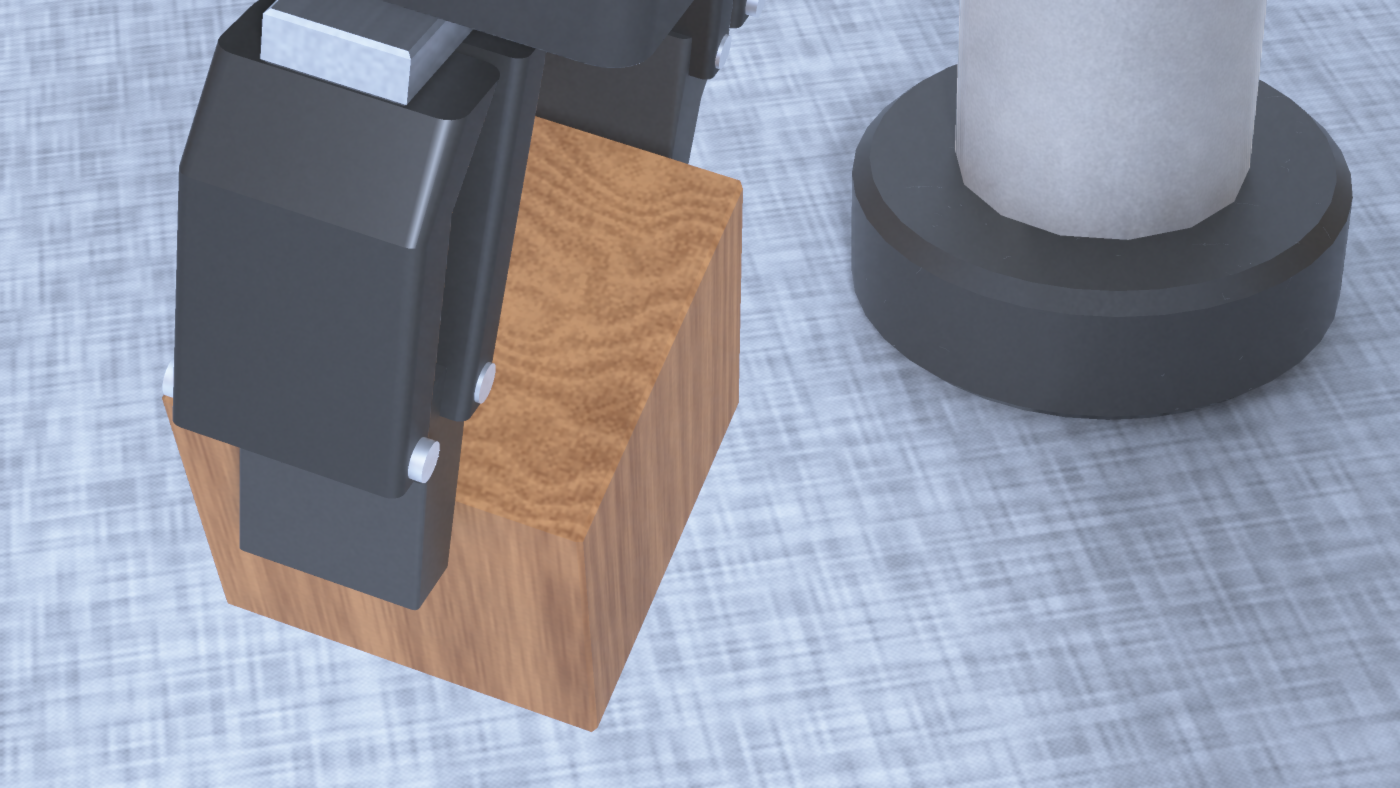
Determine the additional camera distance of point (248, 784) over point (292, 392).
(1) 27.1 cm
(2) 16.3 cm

(1)

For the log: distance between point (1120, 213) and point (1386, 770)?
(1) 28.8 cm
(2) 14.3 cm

(2)

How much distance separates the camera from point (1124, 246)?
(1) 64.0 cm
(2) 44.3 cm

(1)

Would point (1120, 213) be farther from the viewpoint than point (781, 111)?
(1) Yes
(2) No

(2)

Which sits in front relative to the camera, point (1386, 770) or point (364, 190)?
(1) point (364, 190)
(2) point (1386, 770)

(1)

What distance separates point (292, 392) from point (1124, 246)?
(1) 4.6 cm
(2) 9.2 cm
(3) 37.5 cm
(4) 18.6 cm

(3)

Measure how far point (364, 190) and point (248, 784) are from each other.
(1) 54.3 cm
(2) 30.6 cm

(2)

